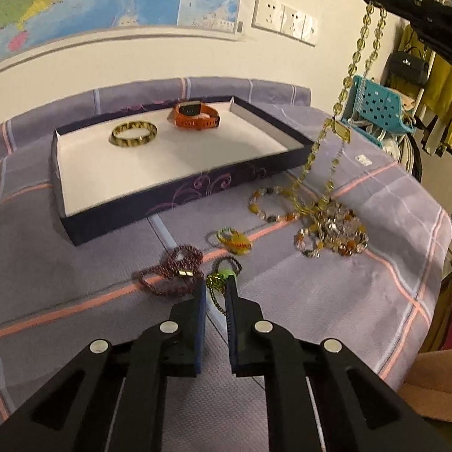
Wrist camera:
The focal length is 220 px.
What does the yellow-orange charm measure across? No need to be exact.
It's about 0.02 m across.
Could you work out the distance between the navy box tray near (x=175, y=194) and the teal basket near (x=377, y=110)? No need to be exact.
Straight line: 0.91 m.
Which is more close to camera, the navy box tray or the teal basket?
Looks like the navy box tray.
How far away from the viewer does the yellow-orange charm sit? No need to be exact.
Somewhere near 0.17 m.
